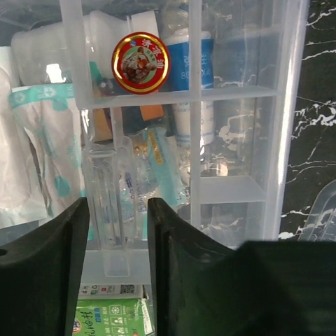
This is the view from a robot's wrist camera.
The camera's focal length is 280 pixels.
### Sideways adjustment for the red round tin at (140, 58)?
Right by 0.5 inches

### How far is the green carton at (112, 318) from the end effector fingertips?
2.7 inches

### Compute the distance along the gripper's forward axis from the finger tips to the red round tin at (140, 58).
1.1 inches

